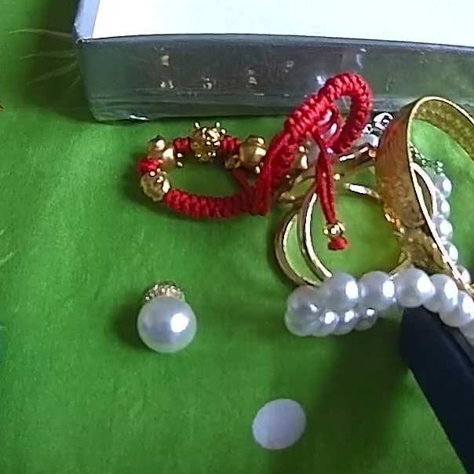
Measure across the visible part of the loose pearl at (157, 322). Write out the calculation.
Physical size ≈ 1.4 cm
Edge pixels: (137, 333), (191, 306)
Size in the image = √((191 - 137)² + (333 - 306)²) = 60 px
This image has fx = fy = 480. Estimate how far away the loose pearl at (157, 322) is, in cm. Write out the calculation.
Depth = focal length · physical size / size in the image = 480 · 1.4 / 60 = 11.2 cm
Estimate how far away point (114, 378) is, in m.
0.107
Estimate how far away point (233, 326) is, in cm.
11.4
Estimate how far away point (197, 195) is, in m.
0.130
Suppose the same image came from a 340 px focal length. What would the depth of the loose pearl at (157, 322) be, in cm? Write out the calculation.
Depth = focal length · physical size / size in the image = 340 · 1.4 / 60 = 7.9 cm
